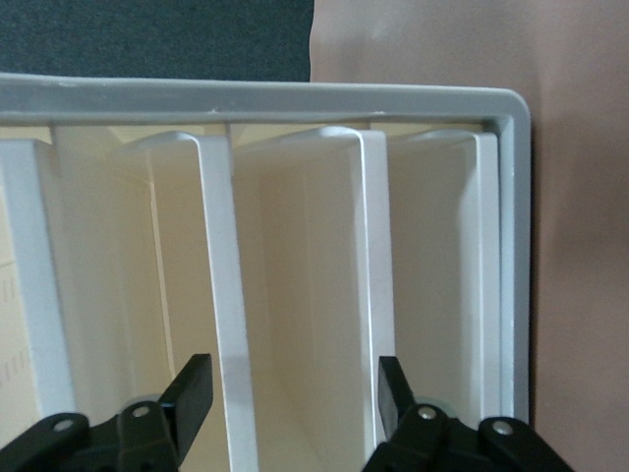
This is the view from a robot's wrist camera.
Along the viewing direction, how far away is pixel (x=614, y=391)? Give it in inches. 6.4
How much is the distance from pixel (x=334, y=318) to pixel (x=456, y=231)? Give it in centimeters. 9.1
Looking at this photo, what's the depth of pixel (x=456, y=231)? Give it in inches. 8.3
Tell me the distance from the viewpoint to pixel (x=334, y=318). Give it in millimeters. 243
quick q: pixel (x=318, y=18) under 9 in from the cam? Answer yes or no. no
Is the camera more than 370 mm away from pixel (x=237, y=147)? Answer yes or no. no
